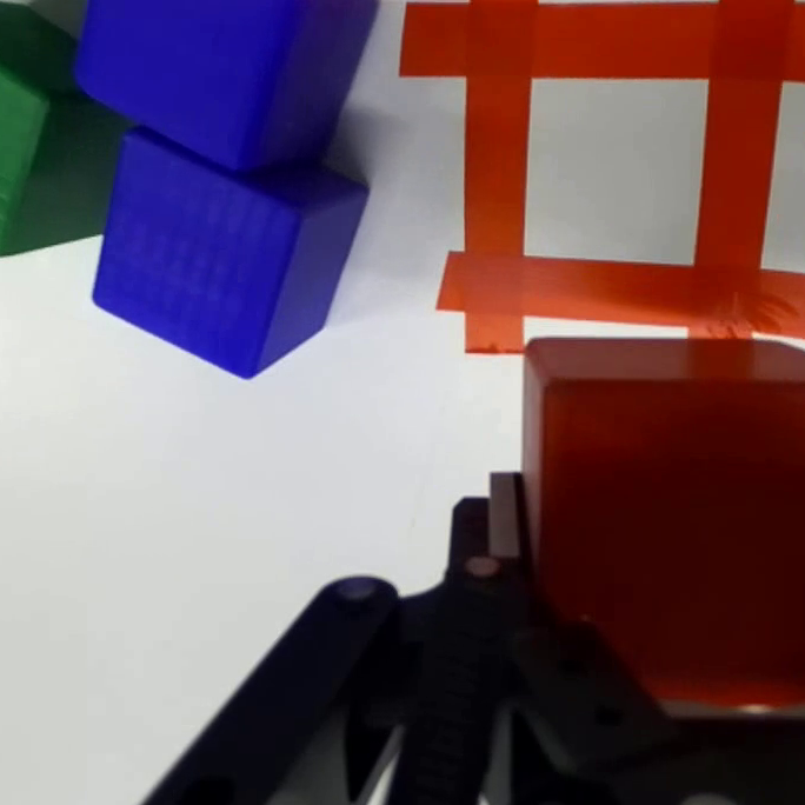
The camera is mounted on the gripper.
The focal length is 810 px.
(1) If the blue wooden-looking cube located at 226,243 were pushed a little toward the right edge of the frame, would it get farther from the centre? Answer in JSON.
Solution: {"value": "no"}
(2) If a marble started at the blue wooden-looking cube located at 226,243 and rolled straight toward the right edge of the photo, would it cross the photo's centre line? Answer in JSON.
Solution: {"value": "yes"}
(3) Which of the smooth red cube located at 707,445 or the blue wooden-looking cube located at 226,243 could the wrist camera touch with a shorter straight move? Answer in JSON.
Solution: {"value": "the smooth red cube"}
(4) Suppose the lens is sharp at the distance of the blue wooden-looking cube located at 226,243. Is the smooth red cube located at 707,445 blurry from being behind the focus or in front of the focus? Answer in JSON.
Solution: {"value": "in front of the focus"}
